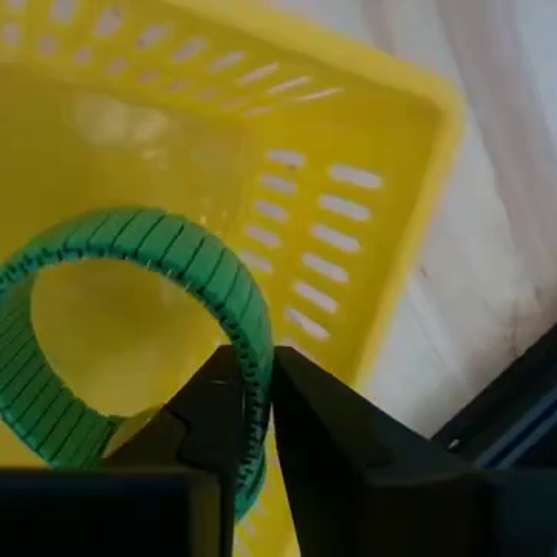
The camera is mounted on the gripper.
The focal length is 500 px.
how far up or down should you move the gripper, in its own frame, to line up on the yellow basket near (379, 184)?
a: down: 1.5in b: up: 1.5in
Answer:
b
how far in front of the tool tip is the yellow basket near (379, 184), along the approach
a: 3.0in b: 0.7in c: 1.4in d: 0.3in
Answer:
d
Looking at the image, does the yellow basket near (379, 184) sit to the right of the end effector?
a: No b: Yes
Answer:
b
